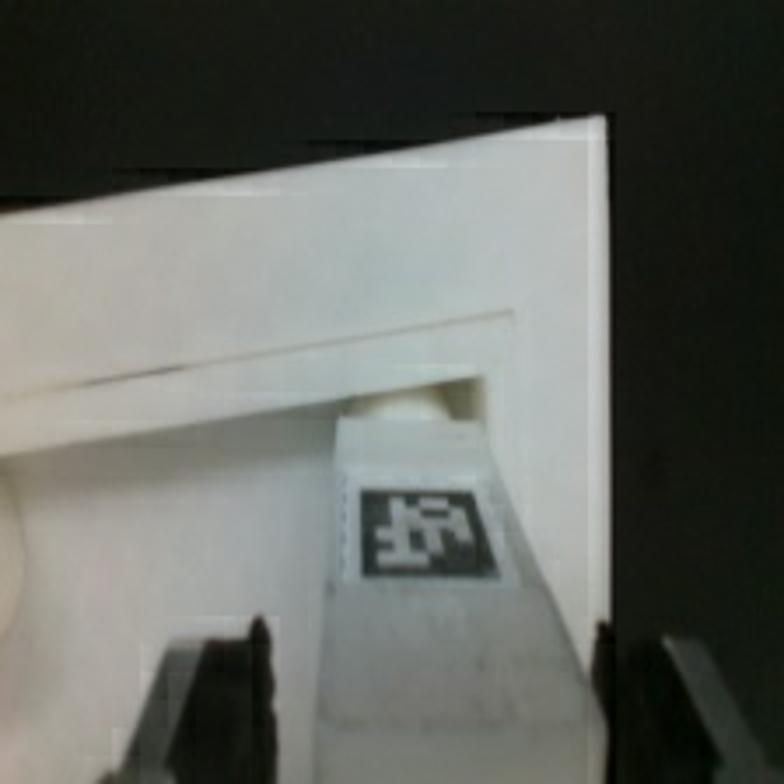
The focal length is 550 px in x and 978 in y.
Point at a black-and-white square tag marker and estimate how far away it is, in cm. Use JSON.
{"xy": [404, 533], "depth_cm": 8.0}
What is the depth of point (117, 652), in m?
0.150
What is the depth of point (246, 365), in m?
0.115
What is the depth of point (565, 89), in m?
0.137
